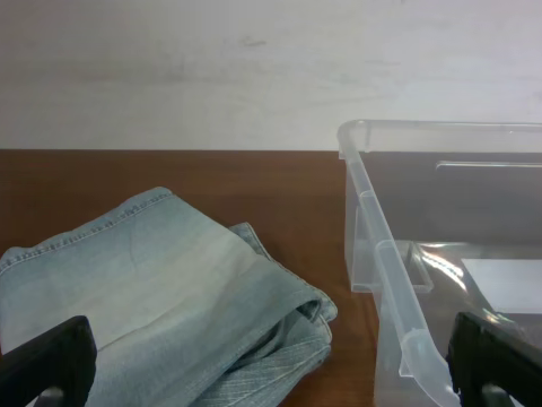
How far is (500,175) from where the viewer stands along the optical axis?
35.6 cm

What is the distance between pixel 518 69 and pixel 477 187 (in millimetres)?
313

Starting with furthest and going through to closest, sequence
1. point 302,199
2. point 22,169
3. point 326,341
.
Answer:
point 22,169 → point 302,199 → point 326,341

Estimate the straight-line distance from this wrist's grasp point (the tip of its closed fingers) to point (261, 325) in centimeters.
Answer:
15.1

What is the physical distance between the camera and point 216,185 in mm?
510

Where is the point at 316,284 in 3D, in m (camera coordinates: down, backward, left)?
(0.077, -0.348, -0.043)

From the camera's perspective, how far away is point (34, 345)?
0.076 m

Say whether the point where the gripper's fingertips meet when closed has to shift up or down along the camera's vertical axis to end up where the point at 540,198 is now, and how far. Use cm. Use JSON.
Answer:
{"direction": "up", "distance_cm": 3.9}

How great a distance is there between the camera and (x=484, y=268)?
0.359 metres

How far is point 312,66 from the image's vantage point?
550 mm

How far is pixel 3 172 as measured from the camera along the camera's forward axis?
548 mm

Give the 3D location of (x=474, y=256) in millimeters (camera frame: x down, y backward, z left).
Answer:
(55, -376, -212)

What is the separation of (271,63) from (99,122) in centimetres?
29.3

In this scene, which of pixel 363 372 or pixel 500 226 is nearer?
pixel 363 372

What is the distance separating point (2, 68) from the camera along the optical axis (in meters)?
0.557

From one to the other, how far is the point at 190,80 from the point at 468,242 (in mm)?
442

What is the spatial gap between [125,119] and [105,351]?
0.433 meters

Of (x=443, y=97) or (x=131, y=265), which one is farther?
(x=443, y=97)

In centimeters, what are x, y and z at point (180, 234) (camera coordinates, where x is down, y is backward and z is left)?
(2.9, -34.4, 8.5)

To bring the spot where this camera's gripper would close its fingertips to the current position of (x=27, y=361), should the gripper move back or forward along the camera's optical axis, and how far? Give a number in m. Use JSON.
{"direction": "back", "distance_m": 0.025}

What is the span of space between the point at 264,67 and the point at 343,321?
39.6 centimetres

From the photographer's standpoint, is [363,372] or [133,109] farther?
[133,109]

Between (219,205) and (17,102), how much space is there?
1.290 ft

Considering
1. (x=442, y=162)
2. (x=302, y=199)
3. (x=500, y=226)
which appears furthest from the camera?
(x=302, y=199)

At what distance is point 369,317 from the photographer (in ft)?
1.027

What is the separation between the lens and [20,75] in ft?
1.845

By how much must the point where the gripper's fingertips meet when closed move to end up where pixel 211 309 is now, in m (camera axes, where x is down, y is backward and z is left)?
(0.047, -0.185, 0.046)
